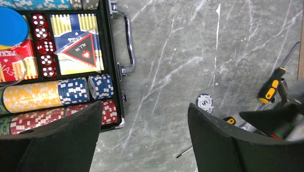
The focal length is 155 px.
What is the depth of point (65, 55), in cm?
23.0
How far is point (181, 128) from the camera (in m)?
0.339
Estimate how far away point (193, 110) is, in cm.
12.7
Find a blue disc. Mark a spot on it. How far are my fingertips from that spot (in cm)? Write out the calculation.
Where the fingertips would meet: at (145, 105), depth ~ 14.9 cm
Blue disc: at (12, 21), depth ~ 20.7 cm
Forward = object depth - fingertip depth = 20.7 - 14.9 = 5.8 cm
Right of the fingertips ~ -18.1 cm
Down from the fingertips ~ -10.5 cm
Straight-line distance = sqrt(forward**2 + right**2 + down**2) = sqrt(5.8**2 + (-18.1)**2 + (-10.5)**2) = 21.7 cm
